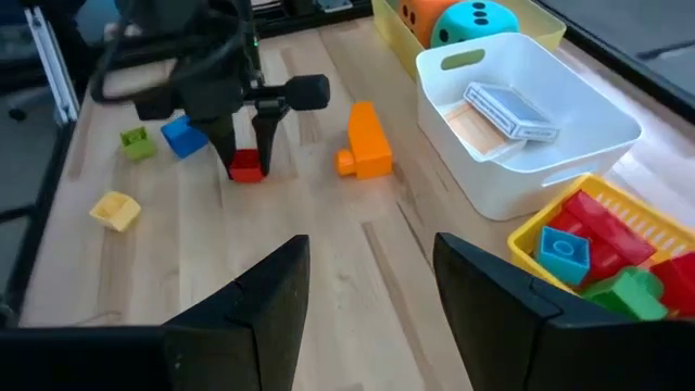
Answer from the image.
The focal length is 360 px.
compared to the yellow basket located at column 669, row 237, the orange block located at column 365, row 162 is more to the left in this shot.
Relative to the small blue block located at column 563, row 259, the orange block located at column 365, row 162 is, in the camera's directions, 0.133 metres left, 0.078 metres up and 0.120 metres forward.
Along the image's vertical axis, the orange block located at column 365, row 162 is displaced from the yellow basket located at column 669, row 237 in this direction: up.
